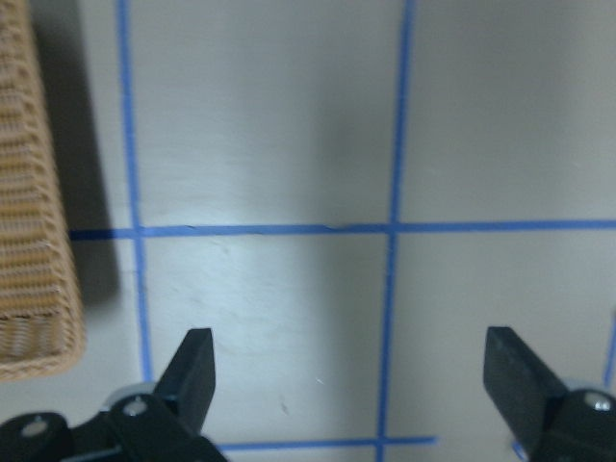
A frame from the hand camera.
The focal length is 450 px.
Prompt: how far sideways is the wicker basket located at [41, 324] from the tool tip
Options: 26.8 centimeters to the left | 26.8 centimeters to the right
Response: 26.8 centimeters to the left

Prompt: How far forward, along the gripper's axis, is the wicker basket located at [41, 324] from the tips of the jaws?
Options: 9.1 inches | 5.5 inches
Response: 9.1 inches

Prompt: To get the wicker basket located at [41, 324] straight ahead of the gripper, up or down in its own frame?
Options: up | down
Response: down

